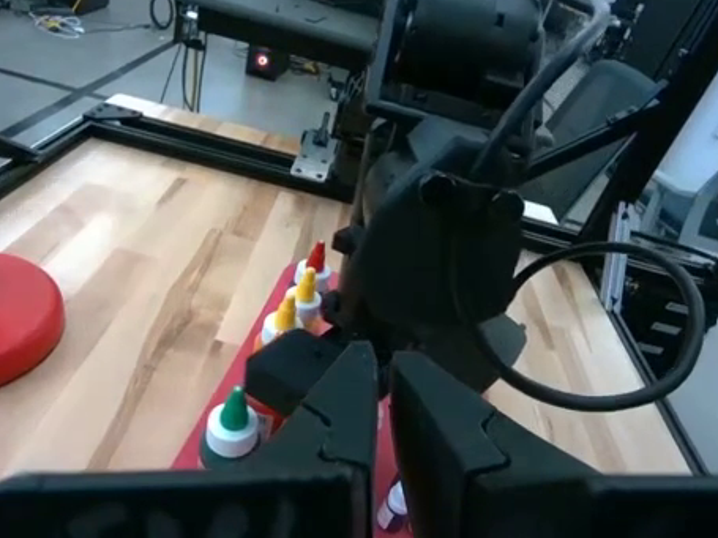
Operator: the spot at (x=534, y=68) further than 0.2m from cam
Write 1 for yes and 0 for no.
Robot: 1
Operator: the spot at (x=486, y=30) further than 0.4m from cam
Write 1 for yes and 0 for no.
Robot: 0
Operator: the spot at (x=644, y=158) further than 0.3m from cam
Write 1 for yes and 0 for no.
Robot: 1
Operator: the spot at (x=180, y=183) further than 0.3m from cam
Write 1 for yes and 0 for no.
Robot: 1
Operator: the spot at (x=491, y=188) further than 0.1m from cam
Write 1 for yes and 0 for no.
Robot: 1
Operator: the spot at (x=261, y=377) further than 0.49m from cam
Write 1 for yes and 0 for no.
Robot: 0
